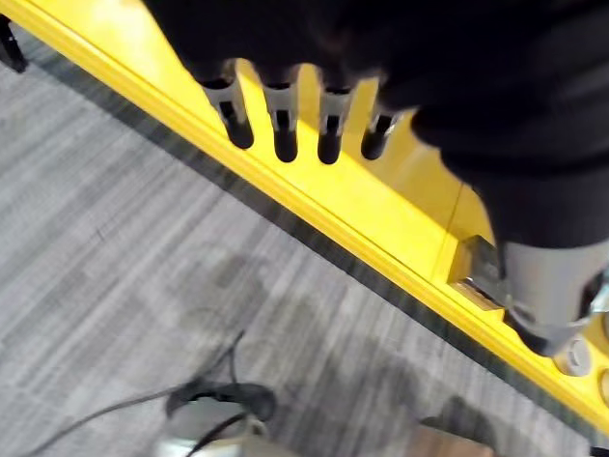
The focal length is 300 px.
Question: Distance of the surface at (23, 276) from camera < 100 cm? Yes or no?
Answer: Yes

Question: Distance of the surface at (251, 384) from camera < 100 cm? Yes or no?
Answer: Yes

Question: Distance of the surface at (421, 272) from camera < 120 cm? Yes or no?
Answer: Yes

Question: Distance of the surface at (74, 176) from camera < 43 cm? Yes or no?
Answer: No

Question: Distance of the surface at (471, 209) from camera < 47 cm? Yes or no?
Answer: No

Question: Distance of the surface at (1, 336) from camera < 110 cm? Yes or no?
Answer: Yes

